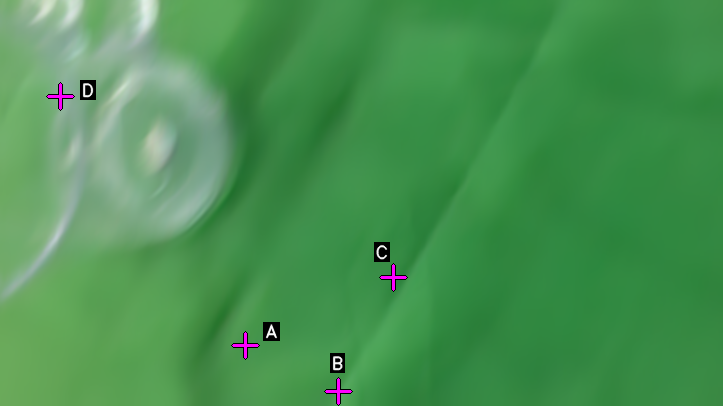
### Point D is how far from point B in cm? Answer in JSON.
{"answer_cm": 17}

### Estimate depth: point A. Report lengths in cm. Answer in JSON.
{"answer_cm": 43}

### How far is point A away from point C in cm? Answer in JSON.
{"answer_cm": 7}

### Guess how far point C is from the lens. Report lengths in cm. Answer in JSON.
{"answer_cm": 41}

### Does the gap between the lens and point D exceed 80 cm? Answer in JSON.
{"answer": false}

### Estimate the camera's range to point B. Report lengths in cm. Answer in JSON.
{"answer_cm": 42}

